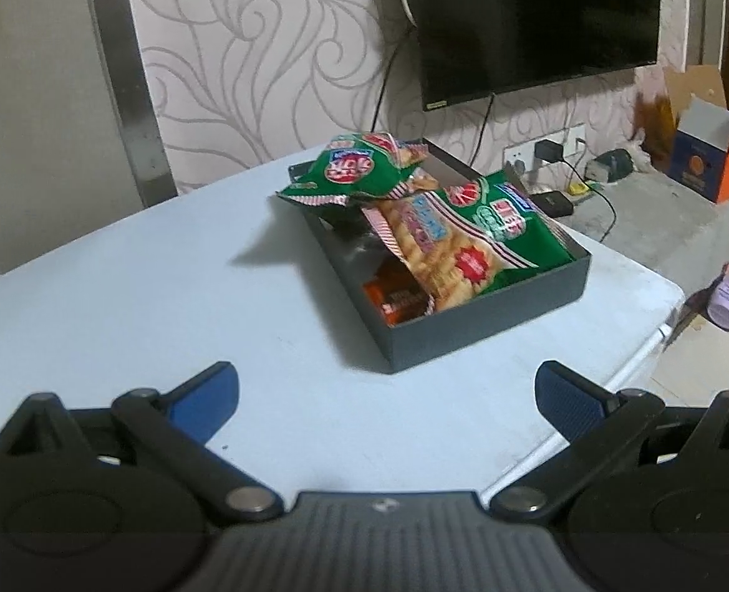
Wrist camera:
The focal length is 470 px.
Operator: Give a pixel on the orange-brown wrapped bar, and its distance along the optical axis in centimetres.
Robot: column 400, row 300, 34 cm
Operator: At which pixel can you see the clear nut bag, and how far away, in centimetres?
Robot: There isn't a clear nut bag in this view.
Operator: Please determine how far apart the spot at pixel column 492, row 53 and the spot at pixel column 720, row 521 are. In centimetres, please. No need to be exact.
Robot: Somewhere around 92 cm.
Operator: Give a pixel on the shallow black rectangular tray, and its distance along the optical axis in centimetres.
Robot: column 481, row 331, 32 cm
